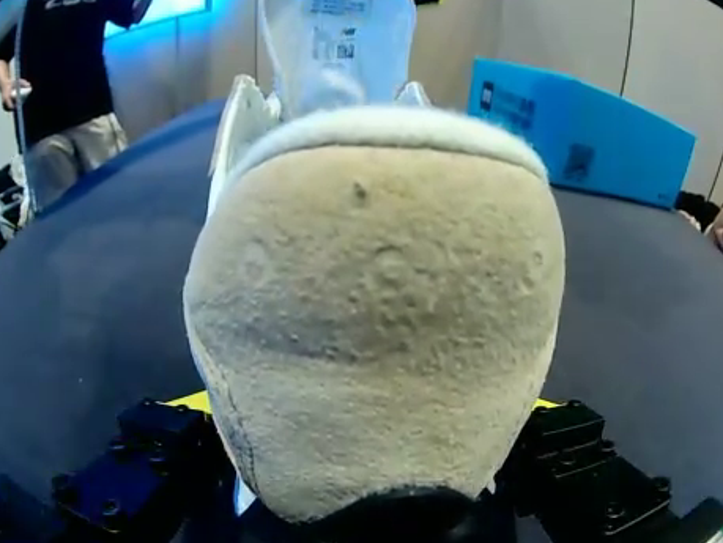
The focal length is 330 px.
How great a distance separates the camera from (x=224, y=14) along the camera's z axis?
1351 millimetres

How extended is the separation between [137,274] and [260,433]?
19.2cm

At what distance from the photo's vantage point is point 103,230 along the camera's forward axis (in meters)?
0.23

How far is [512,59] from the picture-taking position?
143.5 centimetres

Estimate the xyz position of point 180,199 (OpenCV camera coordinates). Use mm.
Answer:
(-173, -69, 278)

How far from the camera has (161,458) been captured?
0.176 feet

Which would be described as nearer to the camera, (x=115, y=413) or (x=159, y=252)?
(x=115, y=413)

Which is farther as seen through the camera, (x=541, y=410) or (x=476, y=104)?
(x=476, y=104)

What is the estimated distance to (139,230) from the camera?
23.4 cm

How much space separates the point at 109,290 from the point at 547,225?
0.779 ft

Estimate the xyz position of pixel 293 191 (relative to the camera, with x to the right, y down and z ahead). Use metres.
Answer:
(-0.010, -0.012, 0.048)

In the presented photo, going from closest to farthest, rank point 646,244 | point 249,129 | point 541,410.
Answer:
point 541,410, point 249,129, point 646,244

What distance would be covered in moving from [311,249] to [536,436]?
0.07m

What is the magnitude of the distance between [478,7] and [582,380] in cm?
189.4

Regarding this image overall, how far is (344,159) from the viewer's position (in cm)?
4.7

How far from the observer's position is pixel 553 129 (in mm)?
334

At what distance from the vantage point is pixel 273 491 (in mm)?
58

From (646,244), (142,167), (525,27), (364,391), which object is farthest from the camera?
(525,27)

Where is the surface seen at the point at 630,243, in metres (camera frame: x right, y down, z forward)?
(0.284, -0.029, 0.265)

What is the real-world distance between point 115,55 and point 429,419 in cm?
223.6

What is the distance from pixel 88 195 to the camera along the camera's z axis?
0.29 m

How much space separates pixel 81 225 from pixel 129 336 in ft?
0.63
